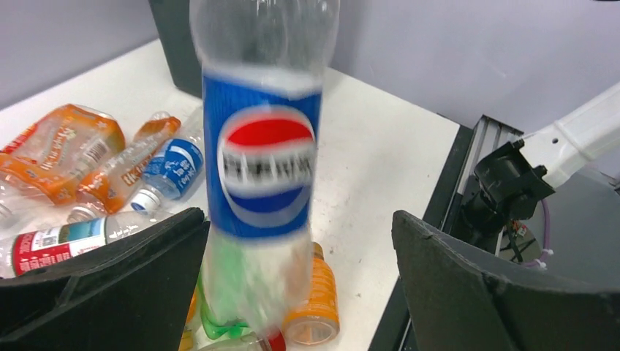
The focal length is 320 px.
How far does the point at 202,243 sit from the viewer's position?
14.1 centimetres

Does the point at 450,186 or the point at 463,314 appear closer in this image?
the point at 463,314

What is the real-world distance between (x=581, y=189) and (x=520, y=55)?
28.6 cm

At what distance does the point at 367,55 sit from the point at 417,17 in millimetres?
142

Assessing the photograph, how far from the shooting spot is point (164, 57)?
0.692 metres

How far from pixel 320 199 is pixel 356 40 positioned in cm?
44.4

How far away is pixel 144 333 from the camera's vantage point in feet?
0.305

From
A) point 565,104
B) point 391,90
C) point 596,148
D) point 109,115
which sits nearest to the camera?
point 596,148

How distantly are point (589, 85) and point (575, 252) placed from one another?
0.308 m

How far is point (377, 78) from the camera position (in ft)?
2.562

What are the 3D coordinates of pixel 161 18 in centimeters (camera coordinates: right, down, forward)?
(-24.0, -26.2, 51.2)

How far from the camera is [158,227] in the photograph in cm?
11.3

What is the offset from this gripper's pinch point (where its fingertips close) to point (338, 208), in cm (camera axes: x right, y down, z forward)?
(5.2, 2.9, 35.2)

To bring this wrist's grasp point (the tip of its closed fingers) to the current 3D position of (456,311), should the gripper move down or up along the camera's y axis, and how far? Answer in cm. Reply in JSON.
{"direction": "down", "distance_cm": 1.8}

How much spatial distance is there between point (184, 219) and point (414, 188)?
48.8 cm

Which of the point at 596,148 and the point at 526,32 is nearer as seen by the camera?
the point at 596,148

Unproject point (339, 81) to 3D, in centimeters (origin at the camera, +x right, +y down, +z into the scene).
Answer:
(7.2, -22.5, 72.9)

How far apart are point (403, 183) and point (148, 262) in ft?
1.668

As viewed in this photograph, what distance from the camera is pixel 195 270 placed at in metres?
0.134

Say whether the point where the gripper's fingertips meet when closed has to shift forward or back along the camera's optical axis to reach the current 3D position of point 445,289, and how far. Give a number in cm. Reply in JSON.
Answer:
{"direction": "back", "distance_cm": 5.9}

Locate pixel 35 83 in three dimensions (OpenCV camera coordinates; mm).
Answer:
(-494, -173, 566)

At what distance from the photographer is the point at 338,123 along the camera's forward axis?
63.3cm

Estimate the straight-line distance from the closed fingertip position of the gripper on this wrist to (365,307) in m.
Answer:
0.309

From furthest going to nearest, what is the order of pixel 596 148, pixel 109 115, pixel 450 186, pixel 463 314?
pixel 450 186, pixel 109 115, pixel 596 148, pixel 463 314

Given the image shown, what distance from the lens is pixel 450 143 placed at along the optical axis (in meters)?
0.642

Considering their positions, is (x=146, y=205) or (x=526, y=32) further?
(x=526, y=32)

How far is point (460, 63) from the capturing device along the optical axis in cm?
66.4
